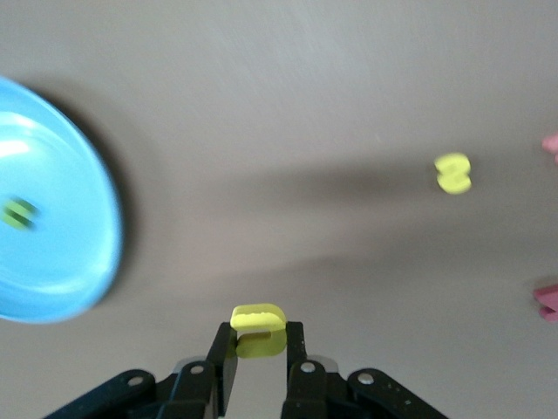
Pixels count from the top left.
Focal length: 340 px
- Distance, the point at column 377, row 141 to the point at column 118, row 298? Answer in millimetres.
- Around 251 millimeters
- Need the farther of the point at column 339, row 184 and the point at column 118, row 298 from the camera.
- The point at column 118, row 298
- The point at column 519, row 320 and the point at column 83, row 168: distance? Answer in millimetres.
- Around 349 millimeters
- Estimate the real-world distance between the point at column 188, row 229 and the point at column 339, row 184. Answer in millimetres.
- Around 122 millimeters
